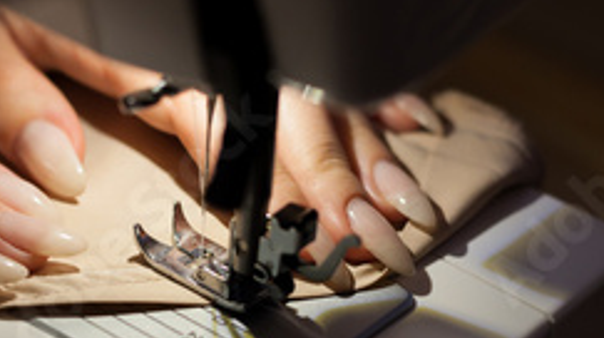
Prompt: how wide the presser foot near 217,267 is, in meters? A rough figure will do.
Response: 0.02 meters.

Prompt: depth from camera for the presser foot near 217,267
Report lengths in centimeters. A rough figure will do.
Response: 47 centimeters.

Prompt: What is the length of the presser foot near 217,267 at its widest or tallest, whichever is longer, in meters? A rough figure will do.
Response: 0.04 meters.

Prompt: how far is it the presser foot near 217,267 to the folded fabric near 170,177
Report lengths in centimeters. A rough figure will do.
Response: 4 centimeters.

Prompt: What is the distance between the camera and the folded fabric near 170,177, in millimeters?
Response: 501 millimeters.

